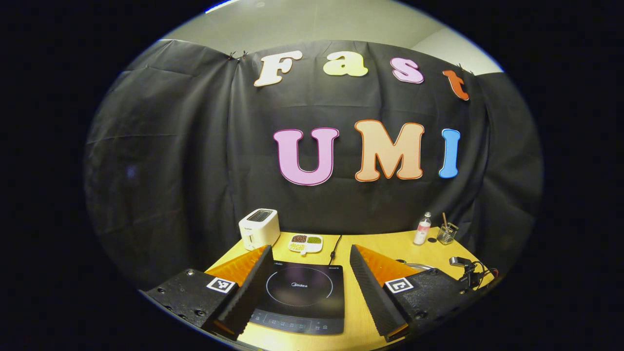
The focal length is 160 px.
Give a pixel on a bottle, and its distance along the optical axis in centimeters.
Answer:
(422, 229), 52.5 centimeters

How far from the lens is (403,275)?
75 mm

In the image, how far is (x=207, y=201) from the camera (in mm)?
657

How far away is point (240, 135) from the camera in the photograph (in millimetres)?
731

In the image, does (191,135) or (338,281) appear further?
(191,135)

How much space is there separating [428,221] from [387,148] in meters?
0.42

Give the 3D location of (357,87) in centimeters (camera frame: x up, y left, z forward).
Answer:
(49.0, -21.1, 59.3)

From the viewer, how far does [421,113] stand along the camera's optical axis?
1.843ft

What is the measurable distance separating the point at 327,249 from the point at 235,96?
1029 millimetres

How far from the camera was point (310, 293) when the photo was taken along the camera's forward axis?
31.7 cm

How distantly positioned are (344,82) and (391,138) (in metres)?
0.38

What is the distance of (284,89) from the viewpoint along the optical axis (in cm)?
65.3

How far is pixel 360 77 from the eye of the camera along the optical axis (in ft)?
1.90

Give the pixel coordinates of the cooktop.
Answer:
(300,297)

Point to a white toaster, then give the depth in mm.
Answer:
(258, 228), 555 mm

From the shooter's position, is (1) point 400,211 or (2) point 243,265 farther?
(1) point 400,211

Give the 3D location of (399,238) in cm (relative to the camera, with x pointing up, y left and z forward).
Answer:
(-34.6, -44.4, 65.3)

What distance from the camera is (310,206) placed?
2.434 ft

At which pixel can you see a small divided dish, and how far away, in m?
(304, 242), 0.669 m

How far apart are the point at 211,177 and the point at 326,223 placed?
647 millimetres

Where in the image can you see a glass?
(447, 234)
